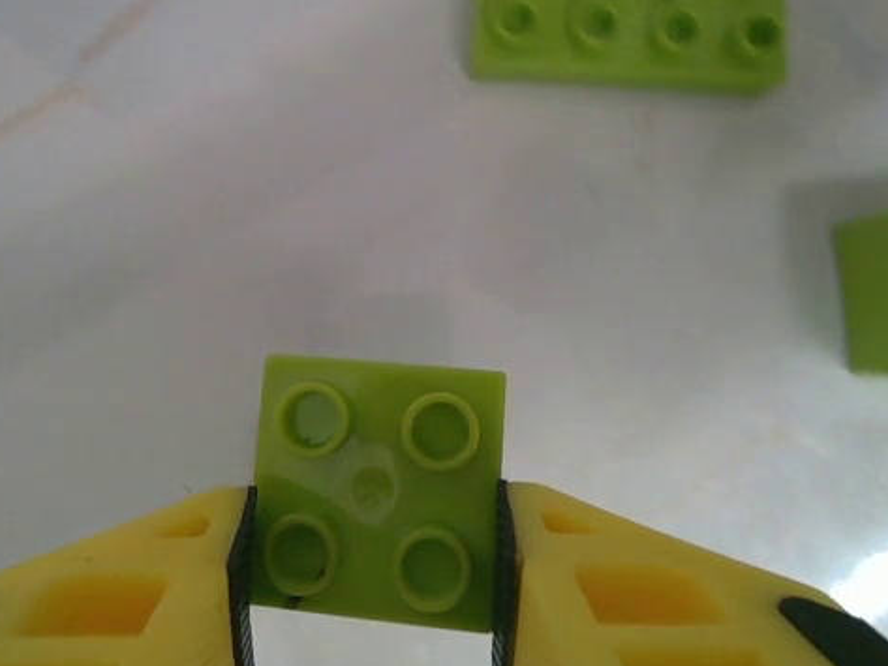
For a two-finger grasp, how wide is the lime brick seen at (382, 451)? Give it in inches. 1.2 in
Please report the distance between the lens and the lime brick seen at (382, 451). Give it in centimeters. 9.0 cm
